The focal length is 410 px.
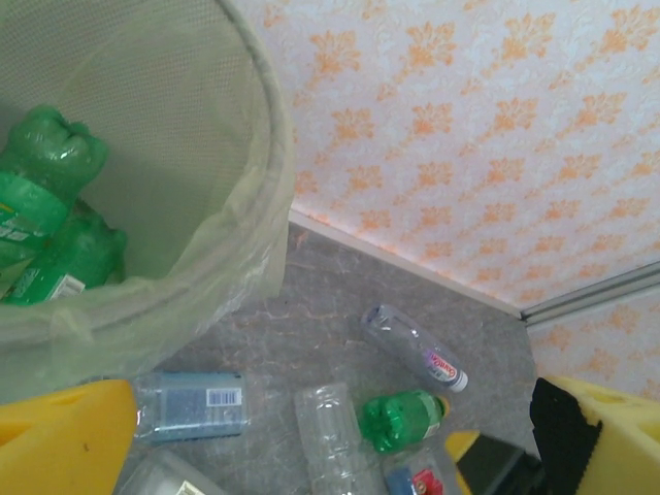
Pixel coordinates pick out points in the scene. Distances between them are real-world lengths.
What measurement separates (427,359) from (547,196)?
0.295 m

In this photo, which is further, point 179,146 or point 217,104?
point 179,146

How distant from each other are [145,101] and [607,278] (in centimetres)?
84.9

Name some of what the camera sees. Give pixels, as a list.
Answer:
- flat clear bottle (191, 404)

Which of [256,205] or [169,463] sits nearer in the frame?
[256,205]

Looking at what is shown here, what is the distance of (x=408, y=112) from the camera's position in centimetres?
47.4

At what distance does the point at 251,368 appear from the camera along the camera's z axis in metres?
0.449

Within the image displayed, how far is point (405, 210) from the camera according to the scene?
0.623m

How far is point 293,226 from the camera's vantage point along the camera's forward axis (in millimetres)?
583

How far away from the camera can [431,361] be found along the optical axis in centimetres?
55.4

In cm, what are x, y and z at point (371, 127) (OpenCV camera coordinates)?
(5.7, -14.7, 49.3)

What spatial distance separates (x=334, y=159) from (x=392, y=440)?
1.146ft

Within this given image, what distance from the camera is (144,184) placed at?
32.8 centimetres

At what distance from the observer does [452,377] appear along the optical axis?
0.565 meters

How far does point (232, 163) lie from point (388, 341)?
382 millimetres

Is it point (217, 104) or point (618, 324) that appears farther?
point (618, 324)

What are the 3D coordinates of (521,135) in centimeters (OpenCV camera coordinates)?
(24.2, -13.9, 49.7)

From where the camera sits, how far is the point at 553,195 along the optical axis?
586mm
